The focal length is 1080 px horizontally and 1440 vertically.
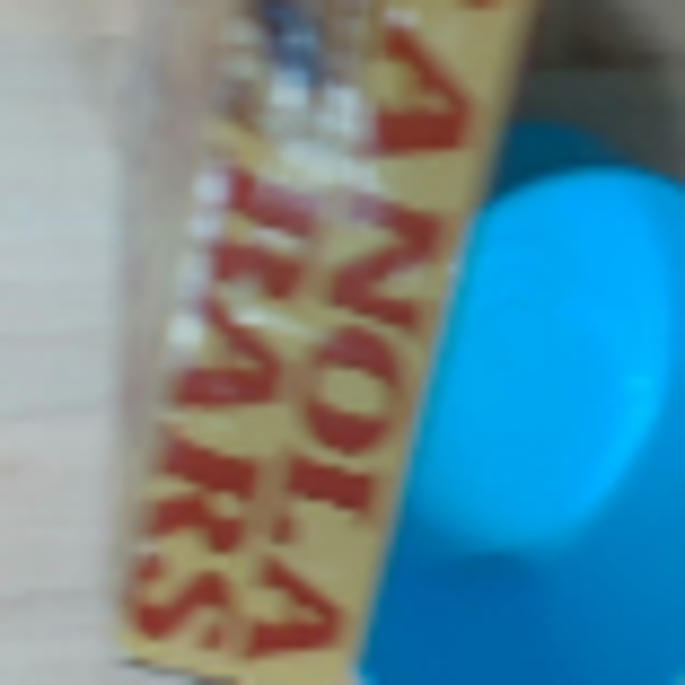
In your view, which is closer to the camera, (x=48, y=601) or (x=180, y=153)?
(x=180, y=153)

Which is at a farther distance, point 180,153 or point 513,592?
point 513,592

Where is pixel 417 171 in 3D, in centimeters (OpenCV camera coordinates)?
(0.9, -1.5, 12.9)

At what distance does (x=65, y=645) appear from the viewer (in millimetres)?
295

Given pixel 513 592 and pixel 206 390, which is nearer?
pixel 206 390

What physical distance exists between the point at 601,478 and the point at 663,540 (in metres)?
0.021

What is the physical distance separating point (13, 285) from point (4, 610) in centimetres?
7.1

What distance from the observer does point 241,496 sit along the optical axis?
0.139 meters

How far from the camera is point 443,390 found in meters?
0.290

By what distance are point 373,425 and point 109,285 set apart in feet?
0.443

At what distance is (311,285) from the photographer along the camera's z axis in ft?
0.430

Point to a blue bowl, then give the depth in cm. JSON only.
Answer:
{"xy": [601, 478], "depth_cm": 31.3}

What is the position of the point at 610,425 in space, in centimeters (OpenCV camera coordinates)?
(7.6, 1.8, 30.7)

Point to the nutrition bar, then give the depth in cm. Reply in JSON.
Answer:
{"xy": [338, 241], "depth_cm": 13.0}

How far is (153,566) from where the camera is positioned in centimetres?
14.0

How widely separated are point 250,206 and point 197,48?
3.0 centimetres

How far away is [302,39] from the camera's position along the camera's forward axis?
4.93 inches

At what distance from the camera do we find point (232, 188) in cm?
12.7

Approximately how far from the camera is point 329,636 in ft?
0.485
